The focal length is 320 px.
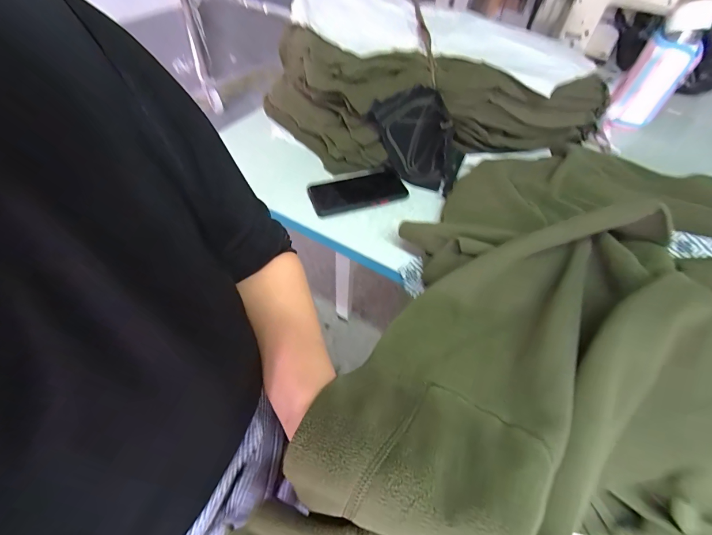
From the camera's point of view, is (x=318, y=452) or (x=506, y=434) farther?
(x=506, y=434)

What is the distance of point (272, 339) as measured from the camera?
0.866 ft

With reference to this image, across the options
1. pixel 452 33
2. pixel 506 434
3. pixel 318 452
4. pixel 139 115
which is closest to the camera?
pixel 139 115

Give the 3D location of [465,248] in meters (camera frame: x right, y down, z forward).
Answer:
(0.125, -0.022, 0.369)

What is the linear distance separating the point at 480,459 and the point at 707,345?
0.651 ft

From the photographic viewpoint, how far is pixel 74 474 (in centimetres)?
17.0

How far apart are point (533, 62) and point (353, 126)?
0.403 meters

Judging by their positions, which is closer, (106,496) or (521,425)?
(106,496)

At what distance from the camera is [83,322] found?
157 mm

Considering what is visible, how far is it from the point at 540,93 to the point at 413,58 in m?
0.225

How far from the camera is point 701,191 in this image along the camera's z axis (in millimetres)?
456

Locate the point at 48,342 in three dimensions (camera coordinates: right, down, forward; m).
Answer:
(-0.143, 0.035, 0.150)

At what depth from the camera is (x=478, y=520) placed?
6.72 inches

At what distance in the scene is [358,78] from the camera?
0.519 metres

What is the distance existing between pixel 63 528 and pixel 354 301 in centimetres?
118.5

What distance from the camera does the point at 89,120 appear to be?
17.0cm

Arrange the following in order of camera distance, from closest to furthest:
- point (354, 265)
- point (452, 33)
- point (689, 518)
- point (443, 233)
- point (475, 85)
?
point (689, 518), point (443, 233), point (475, 85), point (452, 33), point (354, 265)

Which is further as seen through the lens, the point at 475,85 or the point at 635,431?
the point at 475,85

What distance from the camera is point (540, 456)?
0.656 ft

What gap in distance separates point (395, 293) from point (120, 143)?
116.2 cm

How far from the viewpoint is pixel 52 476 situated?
163 millimetres

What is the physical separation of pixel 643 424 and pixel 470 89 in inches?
20.43

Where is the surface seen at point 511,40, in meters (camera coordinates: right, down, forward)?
(0.303, -0.442, 0.629)
